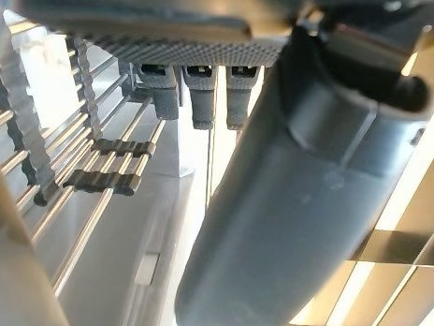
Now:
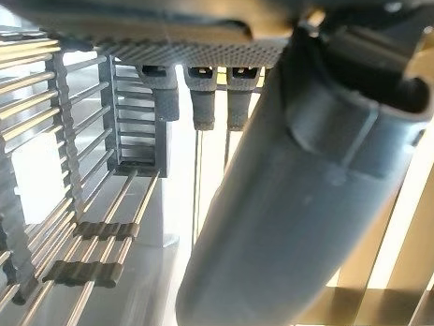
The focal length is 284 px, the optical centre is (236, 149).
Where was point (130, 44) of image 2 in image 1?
on the gripper
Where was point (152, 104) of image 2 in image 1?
hidden
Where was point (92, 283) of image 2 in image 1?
[111, 190]
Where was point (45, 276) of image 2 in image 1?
[65, 182]
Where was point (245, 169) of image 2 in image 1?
on the gripper
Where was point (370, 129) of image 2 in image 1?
on the gripper
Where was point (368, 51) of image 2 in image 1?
on the gripper
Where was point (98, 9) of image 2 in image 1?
on the gripper
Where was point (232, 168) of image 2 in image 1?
on the gripper
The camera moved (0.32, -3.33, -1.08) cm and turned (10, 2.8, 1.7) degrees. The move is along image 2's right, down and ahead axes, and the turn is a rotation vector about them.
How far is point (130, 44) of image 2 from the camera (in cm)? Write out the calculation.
Match in image 1: it moves with the camera, so can't triangulate
Depth ≈ 6.9 cm
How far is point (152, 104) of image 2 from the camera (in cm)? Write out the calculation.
Match in image 1: hidden, so can't triangulate
Depth ≈ 43.0 cm
